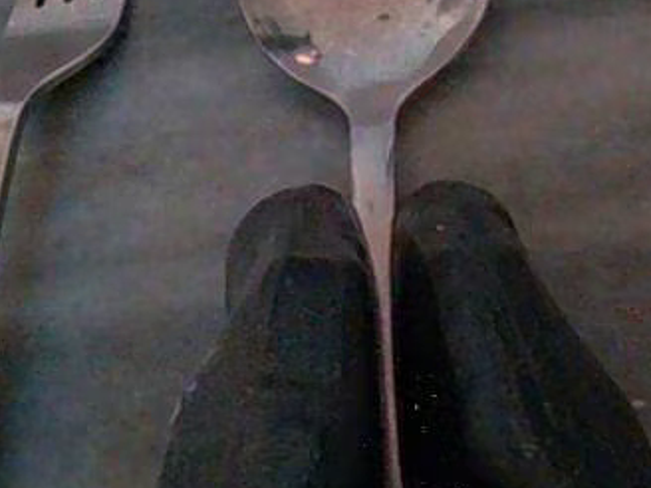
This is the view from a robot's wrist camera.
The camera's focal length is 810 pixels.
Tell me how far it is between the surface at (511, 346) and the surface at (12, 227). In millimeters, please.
Approximately 73 millimeters.
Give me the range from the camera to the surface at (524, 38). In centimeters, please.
Approximately 10.8 centimeters.
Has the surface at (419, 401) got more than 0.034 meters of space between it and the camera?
Yes.
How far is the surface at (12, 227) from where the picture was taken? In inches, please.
Approximately 4.4 inches.
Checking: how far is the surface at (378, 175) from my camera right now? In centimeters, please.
Approximately 10.8 centimeters.
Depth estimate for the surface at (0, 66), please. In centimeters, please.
Approximately 12.4 centimeters.
